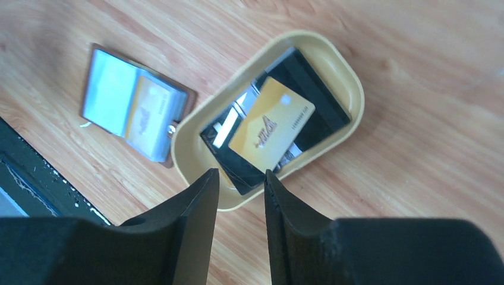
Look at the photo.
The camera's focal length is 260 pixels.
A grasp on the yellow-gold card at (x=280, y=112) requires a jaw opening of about 5.3 cm.
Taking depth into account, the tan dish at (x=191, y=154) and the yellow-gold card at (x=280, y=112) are 11.1 cm apart.
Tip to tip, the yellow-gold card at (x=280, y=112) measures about 8.5 cm.
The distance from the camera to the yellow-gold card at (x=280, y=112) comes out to 25.0 cm.
